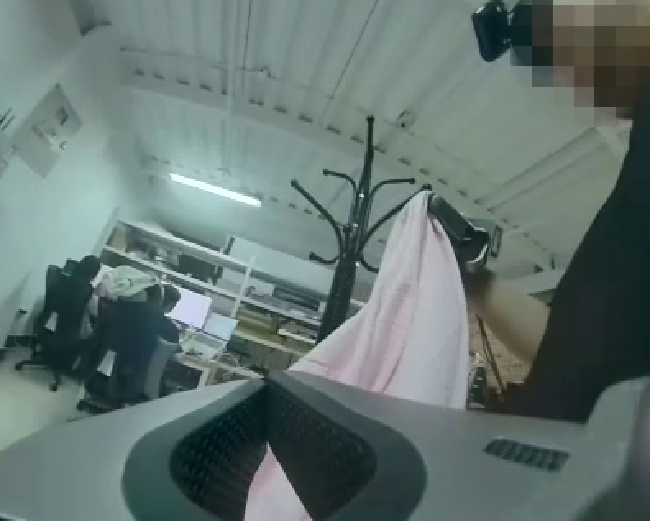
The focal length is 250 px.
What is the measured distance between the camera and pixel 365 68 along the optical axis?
1.463m

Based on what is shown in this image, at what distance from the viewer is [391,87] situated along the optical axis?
1573 mm

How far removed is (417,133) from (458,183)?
0.721 metres

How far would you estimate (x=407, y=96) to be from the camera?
1604 millimetres

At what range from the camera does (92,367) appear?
99.2 cm

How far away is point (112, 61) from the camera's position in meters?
1.240

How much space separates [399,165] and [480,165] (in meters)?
0.719

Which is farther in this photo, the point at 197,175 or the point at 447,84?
the point at 197,175

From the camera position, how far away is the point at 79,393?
124.6cm

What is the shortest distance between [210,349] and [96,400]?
40.41 inches

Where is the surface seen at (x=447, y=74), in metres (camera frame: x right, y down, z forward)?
(0.864, -1.193, 1.385)

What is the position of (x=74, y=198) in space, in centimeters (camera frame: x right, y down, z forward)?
(-226.3, -59.2, 150.4)

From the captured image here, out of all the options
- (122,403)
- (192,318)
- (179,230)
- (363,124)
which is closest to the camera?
(122,403)

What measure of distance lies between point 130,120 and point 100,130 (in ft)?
1.963

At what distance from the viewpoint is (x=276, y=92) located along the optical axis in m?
1.737

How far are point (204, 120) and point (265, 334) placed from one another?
2.456m

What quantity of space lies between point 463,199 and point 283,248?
274.8 centimetres

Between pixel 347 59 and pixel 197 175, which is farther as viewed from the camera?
pixel 197 175

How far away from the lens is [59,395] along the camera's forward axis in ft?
3.504

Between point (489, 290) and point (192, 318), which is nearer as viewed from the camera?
point (489, 290)

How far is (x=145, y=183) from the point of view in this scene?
2.992 meters

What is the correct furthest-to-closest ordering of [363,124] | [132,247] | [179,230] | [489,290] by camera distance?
[179,230], [132,247], [363,124], [489,290]

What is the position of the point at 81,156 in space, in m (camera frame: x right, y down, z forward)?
(-2.060, -0.929, 1.385)
